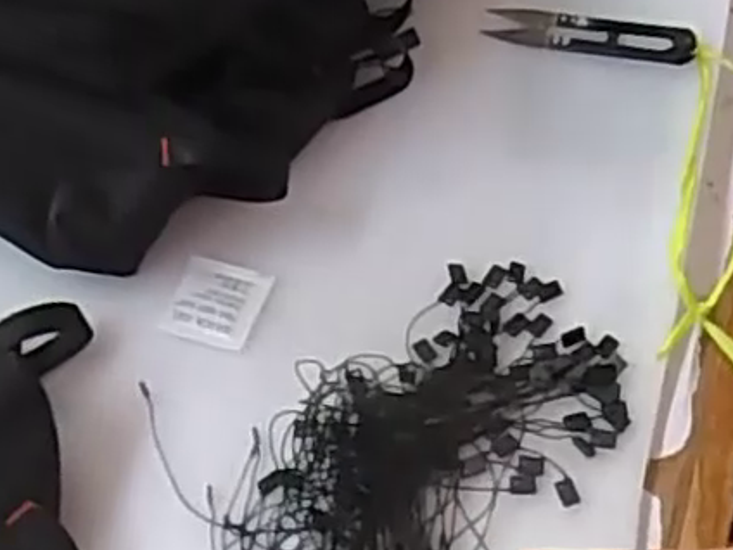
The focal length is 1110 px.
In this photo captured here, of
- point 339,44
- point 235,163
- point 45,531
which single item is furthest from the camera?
point 339,44

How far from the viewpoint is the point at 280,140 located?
51.3cm

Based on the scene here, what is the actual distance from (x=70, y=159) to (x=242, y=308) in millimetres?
97

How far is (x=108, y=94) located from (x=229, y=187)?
0.063 metres

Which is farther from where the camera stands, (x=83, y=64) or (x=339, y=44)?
(x=339, y=44)

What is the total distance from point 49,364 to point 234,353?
76 mm

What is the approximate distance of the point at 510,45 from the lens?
545 millimetres

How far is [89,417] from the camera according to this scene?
0.453 metres

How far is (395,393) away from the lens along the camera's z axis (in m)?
0.444

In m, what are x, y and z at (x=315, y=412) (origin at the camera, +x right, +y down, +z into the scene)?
(-0.020, 0.053, 0.430)

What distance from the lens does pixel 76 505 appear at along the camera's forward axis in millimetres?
431

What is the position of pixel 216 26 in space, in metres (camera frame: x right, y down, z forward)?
(-0.063, -0.104, 0.468)

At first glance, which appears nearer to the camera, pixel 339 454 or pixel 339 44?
pixel 339 454

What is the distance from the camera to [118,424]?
452 millimetres

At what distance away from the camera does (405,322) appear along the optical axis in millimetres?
474

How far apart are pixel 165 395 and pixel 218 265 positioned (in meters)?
0.064

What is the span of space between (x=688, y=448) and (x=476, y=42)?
0.233m

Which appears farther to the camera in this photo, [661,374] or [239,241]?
[239,241]

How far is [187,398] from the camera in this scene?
45.9 cm

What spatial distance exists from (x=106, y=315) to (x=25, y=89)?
0.341ft

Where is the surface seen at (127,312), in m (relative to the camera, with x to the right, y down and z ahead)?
(-0.103, 0.016, 0.480)

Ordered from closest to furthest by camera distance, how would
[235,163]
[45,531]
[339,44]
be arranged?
1. [45,531]
2. [235,163]
3. [339,44]

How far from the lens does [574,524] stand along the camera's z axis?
1.348ft
